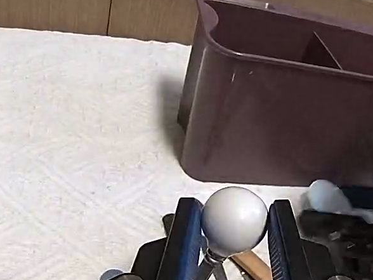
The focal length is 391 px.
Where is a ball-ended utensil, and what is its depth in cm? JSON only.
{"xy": [234, 213], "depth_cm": 10.8}
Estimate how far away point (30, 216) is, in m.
0.203
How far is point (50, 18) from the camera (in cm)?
37.4
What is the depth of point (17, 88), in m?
0.285
